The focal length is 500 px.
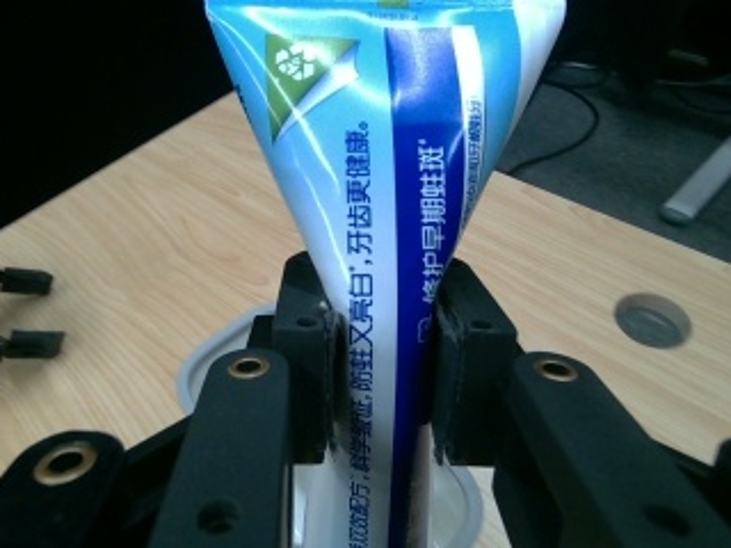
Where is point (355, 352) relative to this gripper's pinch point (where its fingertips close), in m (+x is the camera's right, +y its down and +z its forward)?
(-0.003, 0.005, -0.028)

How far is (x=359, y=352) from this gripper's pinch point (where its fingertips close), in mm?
28

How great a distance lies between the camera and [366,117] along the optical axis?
73mm

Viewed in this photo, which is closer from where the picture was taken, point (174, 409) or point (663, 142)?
point (174, 409)

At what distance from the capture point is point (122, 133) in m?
0.708

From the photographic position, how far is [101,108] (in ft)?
2.188

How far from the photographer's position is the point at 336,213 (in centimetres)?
7.8

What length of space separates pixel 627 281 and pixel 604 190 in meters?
1.101

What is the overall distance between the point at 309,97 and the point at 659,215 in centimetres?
144.1

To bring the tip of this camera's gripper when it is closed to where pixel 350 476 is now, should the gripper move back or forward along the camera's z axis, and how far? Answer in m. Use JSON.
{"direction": "back", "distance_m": 0.020}

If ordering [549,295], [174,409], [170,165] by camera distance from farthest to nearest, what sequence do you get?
[170,165], [549,295], [174,409]

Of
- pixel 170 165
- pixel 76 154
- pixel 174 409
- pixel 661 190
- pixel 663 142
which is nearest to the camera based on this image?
pixel 174 409

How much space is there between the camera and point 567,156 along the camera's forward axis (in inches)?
58.21

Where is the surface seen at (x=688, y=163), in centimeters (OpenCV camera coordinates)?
(88.6, -30.5, 142.1)

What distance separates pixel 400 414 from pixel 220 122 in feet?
1.919

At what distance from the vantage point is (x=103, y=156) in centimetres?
70.5

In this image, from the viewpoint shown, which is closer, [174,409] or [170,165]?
[174,409]

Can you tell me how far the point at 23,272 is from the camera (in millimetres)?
414

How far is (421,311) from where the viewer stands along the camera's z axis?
0.083 meters

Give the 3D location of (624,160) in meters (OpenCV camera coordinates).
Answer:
(0.729, -0.319, 1.448)

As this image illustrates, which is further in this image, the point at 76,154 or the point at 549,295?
the point at 76,154

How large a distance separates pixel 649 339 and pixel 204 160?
0.459 m

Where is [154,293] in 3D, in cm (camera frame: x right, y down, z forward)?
(-18.6, 1.7, 42.4)

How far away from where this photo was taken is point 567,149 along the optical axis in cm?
149.8

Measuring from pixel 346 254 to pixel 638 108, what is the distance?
71.50 inches

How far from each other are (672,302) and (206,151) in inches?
18.77

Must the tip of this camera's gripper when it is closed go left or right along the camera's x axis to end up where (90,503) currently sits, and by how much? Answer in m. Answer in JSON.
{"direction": "left", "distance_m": 0.031}
